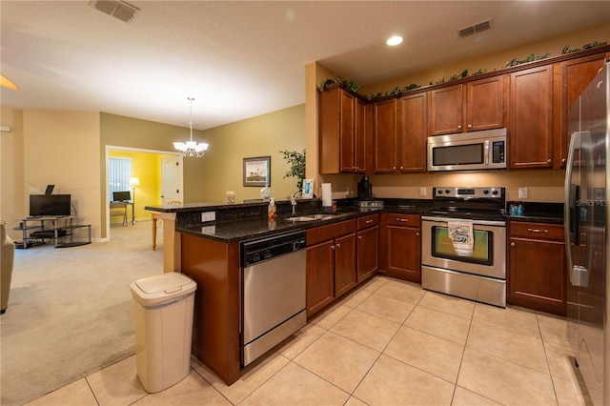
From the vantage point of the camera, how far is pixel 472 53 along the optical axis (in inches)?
128

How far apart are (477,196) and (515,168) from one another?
0.48 meters

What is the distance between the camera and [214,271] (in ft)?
5.60

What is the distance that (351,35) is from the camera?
2840 mm

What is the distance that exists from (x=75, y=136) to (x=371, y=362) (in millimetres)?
7242

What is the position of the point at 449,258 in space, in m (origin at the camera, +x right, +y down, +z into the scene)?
(1.67, 0.64, 2.95)

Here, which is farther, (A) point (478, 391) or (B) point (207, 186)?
(B) point (207, 186)

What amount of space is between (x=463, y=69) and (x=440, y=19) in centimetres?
113

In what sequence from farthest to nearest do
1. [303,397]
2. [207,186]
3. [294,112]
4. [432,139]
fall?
[207,186], [294,112], [432,139], [303,397]

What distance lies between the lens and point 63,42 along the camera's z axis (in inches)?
118

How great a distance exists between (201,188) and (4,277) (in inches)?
213

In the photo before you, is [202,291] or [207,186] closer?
[202,291]

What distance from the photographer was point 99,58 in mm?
3385

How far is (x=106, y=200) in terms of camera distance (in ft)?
19.4

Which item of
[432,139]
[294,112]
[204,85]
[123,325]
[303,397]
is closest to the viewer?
[303,397]

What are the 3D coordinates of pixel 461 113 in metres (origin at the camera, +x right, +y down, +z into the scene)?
(1.92, -1.09, 3.14)

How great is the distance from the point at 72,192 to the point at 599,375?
820 cm

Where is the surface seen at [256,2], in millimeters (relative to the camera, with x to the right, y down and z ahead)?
(-440, -1836, 2342)

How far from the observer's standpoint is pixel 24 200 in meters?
5.60

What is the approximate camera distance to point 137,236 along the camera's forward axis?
650cm

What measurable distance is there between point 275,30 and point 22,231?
22.0 feet

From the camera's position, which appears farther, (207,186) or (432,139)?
(207,186)

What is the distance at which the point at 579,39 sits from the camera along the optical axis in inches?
108
